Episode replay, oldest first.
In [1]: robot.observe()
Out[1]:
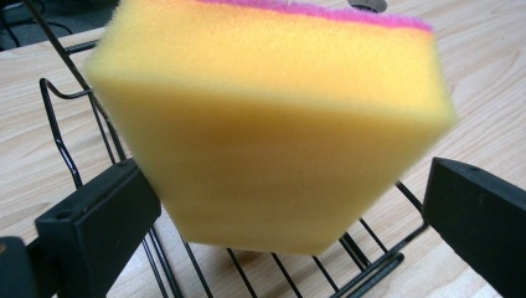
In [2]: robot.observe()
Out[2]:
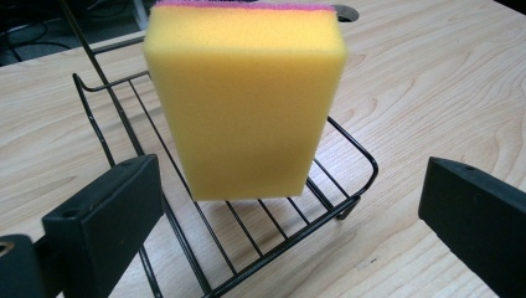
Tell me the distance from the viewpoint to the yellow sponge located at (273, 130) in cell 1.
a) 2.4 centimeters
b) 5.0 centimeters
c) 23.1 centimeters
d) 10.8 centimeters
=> b) 5.0 centimeters
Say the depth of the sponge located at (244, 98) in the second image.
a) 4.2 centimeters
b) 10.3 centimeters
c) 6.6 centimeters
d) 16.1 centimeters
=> b) 10.3 centimeters
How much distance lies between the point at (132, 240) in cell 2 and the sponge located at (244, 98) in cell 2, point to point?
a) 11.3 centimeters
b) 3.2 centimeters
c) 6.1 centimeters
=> c) 6.1 centimeters
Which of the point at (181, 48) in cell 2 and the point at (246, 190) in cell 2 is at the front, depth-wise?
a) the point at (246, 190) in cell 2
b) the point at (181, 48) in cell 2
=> b) the point at (181, 48) in cell 2
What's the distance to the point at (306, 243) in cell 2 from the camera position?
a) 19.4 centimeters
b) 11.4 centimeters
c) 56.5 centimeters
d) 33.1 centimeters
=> a) 19.4 centimeters
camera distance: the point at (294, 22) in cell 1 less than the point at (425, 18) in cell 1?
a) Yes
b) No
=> a) Yes
